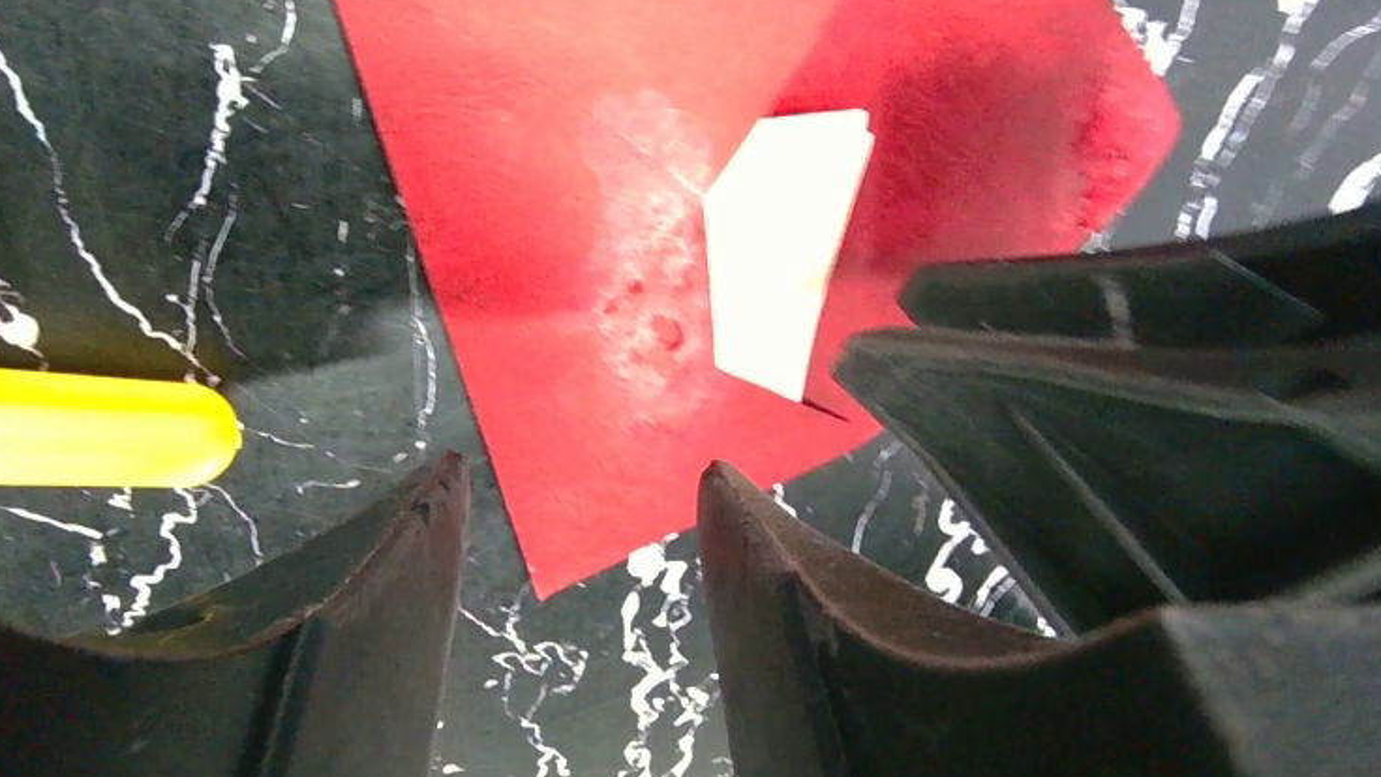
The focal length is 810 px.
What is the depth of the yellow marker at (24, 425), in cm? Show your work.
Physical size ≈ 1.9 cm
Opposite edges: (24, 485), (25, 373)
Apparent size = √((25 - 24)² + (485 - 373)²) = 112 px
Distance = focal length · physical size / apparent size = 810 · 1.9 / 112 = 13.7 cm
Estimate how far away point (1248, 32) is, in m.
0.222
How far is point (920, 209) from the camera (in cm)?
20.1
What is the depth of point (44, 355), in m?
0.141
